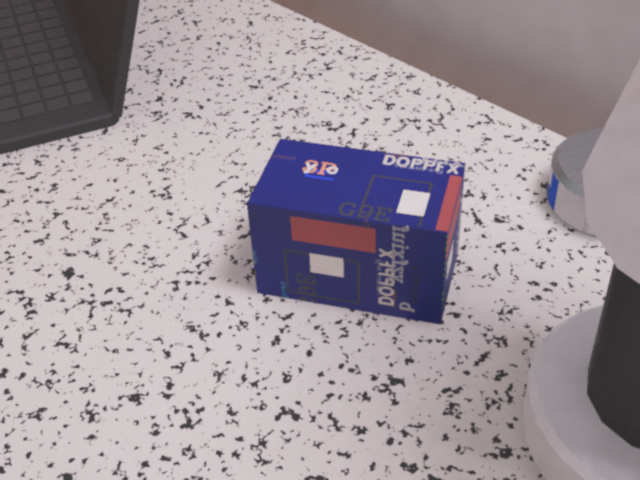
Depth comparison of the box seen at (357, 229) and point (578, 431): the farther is the box seen at (357, 229).
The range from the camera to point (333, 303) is fifty-seven centimetres.
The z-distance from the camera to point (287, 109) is seventy-three centimetres.
